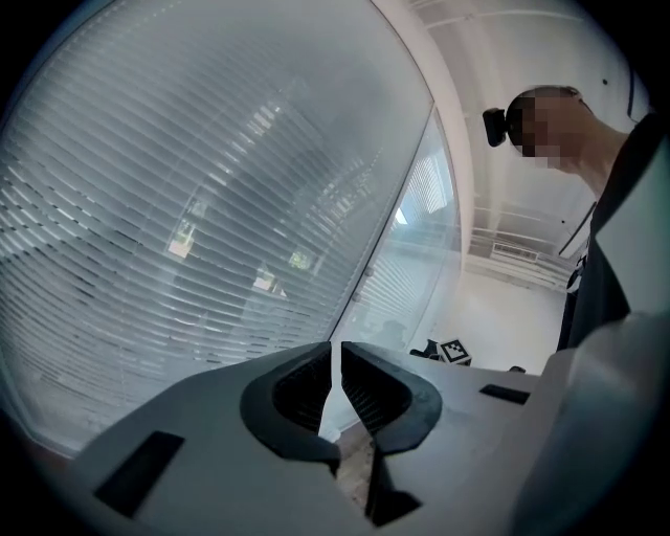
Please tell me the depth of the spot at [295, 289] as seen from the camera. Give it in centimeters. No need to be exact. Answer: 39cm.
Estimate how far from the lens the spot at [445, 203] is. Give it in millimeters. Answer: 988mm.
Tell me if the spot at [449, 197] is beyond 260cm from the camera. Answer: No.
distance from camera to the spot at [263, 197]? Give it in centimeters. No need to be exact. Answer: 29cm.
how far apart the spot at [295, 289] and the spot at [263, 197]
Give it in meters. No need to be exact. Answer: 0.23m.
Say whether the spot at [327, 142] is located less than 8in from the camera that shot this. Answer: No.
